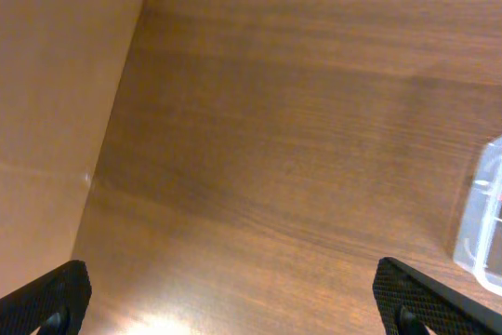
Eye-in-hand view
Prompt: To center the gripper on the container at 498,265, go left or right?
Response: Right.

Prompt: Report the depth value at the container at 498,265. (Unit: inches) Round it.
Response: Roughly 15 in.

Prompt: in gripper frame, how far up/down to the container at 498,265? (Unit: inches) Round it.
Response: 8 in down.

